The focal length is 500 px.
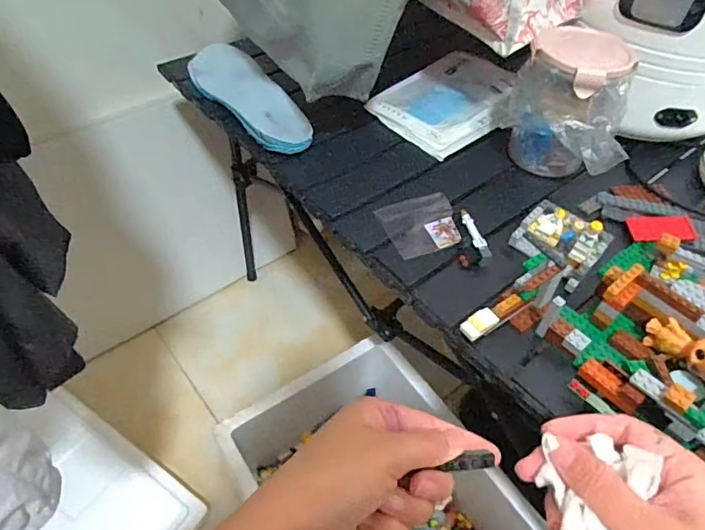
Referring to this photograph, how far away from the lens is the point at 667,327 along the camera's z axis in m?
0.423

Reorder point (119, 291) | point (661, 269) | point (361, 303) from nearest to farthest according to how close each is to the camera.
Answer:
point (661, 269) < point (361, 303) < point (119, 291)

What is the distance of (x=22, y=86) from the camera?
731 millimetres

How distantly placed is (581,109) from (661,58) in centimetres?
12.0

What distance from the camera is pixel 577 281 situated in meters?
0.483

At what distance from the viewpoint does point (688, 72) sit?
0.564 meters

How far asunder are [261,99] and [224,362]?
1.682 feet

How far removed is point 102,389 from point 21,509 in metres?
0.596

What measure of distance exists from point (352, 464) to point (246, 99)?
0.542m

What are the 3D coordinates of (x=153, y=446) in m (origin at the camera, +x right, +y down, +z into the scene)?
(-0.334, 0.305, 0.846)

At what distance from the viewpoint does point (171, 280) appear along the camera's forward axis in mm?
1042

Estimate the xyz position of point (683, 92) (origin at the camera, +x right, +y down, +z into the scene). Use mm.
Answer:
(383, -200, 582)

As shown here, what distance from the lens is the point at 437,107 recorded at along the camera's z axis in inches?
26.54

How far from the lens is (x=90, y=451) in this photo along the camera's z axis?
2.762 ft

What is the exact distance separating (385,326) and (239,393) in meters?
0.365

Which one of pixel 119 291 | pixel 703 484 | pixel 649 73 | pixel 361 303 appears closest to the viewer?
pixel 703 484

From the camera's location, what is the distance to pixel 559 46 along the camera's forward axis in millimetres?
563

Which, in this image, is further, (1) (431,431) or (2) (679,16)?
(2) (679,16)

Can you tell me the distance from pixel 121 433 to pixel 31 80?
57.3 cm

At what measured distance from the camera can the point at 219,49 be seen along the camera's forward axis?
744mm

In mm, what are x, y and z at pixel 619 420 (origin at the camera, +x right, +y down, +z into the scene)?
(152, 89, 286)

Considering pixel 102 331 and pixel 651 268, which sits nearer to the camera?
pixel 651 268

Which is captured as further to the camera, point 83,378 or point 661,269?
point 83,378
